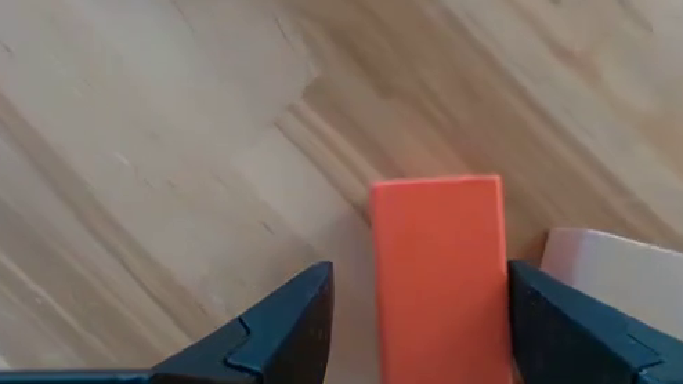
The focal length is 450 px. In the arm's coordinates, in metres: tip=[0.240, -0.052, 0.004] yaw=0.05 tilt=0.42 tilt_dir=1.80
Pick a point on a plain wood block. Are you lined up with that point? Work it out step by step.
Plain wood block: at (635, 292)
Going straight down, the gripper lands at: (424, 279)
Gap right in the picture: about 0.051 m
Gap up in the picture: about -0.004 m
Picture right, in the arm's axes = (cos(yaw), sin(yaw)) = (cos(0.05), sin(0.05)) = (0.999, 0.050)
Picture up, in the arm's axes = (-sin(yaw), cos(yaw)) = (-0.050, 0.999)
Move = gap right * picture right + gap up * picture up = 0.051 * (0.999, 0.050) + (-0.004) * (-0.050, 0.999) = (0.051, -0.001) m
Target = tip + move = (0.240, -0.052) + (0.051, -0.001) = (0.291, -0.053) m
Length of the move = sqrt(0.051^2 + (-0.001)^2) = 0.051 m
Lined up (within 0.02 m)? 0.051 >= 0.02, so no
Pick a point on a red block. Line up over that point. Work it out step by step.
Red block: at (440, 304)
Going straight down, the gripper lands at: (424, 279)
Gap right in the picture: about 0.003 m
Gap up in the picture: about -0.004 m
Picture right, in the arm's axes = (cos(yaw), sin(yaw)) = (cos(0.05), sin(0.05)) = (0.999, 0.050)
Picture up, in the arm's axes = (-sin(yaw), cos(yaw)) = (-0.050, 0.999)
Move = gap right * picture right + gap up * picture up = 0.003 * (0.999, 0.050) + (-0.004) * (-0.050, 0.999) = (0.003, -0.004) m
Target = tip + move = (0.240, -0.052) + (0.003, -0.004) = (0.243, -0.056) m
Length of the move = sqrt(0.003^2 + (-0.004)^2) = 0.005 m
Lined up before moving (within 0.02 m)? 0.005 < 0.02, so yes
